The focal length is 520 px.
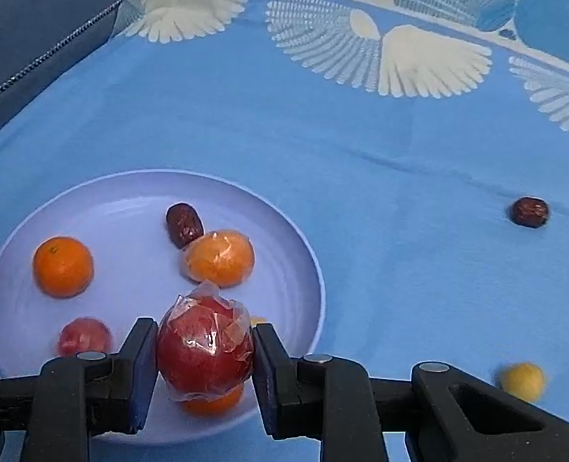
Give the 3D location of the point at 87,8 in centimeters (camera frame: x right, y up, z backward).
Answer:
(-20.3, 23.6, -49.4)

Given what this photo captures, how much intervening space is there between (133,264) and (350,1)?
43.3 centimetres

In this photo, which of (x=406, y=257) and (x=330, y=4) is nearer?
(x=406, y=257)

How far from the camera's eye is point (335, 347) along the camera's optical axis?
11.91 inches

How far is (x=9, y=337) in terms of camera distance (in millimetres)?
265

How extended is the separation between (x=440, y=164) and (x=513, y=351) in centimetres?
18.1

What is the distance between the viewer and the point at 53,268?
287mm

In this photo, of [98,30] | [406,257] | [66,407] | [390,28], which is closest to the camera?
[66,407]

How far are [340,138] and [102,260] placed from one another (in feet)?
0.76

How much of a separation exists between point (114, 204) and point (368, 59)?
13.11 inches

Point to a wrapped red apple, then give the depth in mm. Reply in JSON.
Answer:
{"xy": [204, 351], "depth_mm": 127}

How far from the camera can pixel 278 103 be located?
18.89 inches

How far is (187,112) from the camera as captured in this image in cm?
45.7

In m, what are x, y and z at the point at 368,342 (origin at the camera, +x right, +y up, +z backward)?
(0.051, -0.066, -0.308)

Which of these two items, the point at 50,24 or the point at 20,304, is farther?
the point at 50,24

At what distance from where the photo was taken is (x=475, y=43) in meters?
0.57

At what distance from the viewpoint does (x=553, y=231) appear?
0.39 m

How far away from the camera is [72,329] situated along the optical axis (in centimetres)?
26.0
